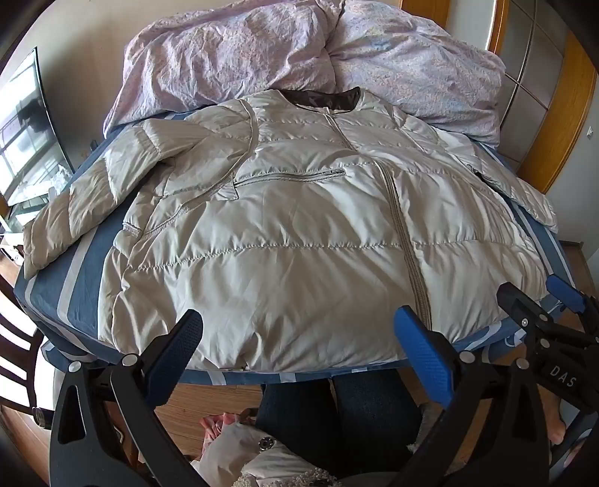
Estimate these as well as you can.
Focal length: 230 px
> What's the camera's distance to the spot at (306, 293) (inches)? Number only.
5.8
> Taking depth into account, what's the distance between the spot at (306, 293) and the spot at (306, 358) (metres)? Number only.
0.042
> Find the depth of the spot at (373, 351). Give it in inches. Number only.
5.4
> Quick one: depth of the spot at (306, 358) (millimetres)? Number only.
131
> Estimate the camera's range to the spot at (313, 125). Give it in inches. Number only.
14.4
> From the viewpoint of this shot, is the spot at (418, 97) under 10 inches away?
no
